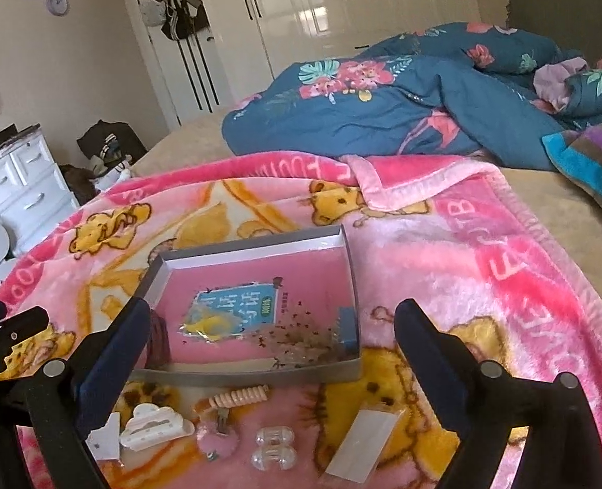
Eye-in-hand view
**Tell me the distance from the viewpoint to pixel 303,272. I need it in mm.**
It's about 444 millimetres away.

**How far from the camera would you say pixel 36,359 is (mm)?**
Roughly 355 millimetres from the viewpoint.

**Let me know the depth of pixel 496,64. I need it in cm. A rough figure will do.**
Roughly 80 centimetres.

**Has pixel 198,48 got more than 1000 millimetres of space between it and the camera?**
Yep.

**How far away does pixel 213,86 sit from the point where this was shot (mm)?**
Its depth is about 3009 millimetres.

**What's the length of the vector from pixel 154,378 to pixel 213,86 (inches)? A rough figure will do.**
132 inches

